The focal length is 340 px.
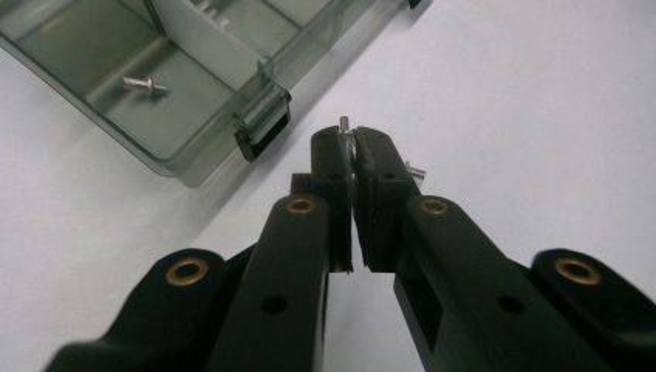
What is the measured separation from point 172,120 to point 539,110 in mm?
187

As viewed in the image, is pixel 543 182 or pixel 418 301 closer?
pixel 418 301

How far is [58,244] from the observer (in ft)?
0.427

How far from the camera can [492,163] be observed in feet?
0.551

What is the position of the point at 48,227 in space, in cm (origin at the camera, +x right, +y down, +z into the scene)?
(-11.0, 1.6, 13.1)

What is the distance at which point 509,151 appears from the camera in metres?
0.171

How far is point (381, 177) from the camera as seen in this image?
0.274 feet

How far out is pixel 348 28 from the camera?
16.9 centimetres

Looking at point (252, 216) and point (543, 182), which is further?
point (543, 182)

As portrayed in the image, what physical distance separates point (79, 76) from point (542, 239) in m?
0.217

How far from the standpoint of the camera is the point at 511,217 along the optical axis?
0.162 metres

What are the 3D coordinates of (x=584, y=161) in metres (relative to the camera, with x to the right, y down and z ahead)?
(0.136, -0.013, 0.177)

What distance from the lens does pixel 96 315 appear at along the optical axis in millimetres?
126

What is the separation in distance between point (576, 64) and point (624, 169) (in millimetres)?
65

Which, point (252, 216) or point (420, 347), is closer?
point (420, 347)

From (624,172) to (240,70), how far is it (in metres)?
0.203

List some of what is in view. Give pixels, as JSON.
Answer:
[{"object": "screw", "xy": [345, 134]}]

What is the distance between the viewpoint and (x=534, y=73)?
18.7 cm
